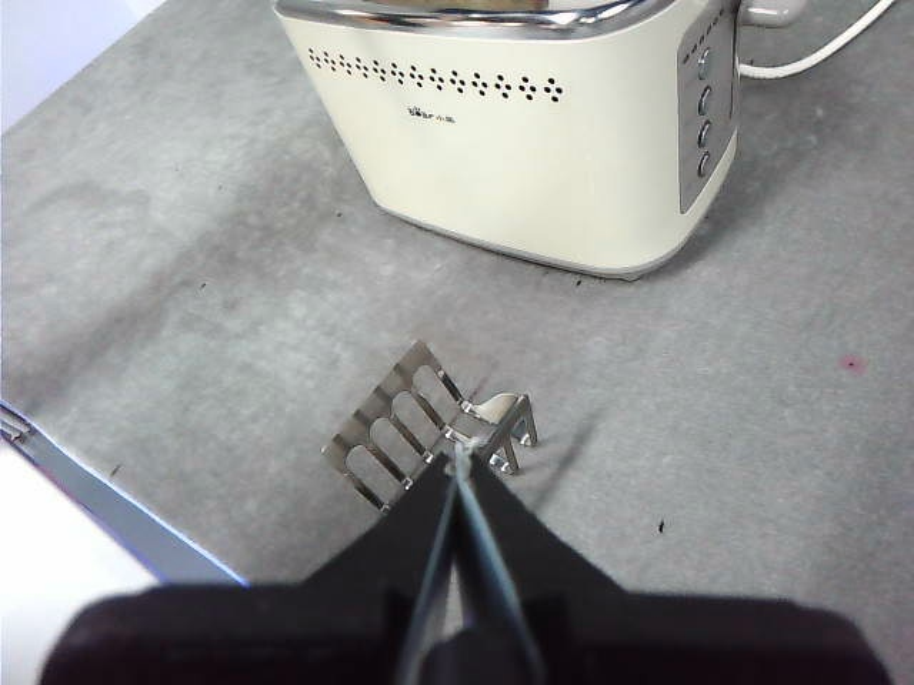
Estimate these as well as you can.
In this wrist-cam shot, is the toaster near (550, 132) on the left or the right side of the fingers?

right

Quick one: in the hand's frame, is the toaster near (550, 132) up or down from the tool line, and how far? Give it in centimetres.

up by 5.4

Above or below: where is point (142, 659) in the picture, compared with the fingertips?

below

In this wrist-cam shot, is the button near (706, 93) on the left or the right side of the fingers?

right

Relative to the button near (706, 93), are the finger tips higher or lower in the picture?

lower

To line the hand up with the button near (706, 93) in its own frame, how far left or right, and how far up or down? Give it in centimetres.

right by 11.9, up by 7.1

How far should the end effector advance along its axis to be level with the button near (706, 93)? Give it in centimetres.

23.0

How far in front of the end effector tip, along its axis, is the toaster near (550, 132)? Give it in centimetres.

21.6

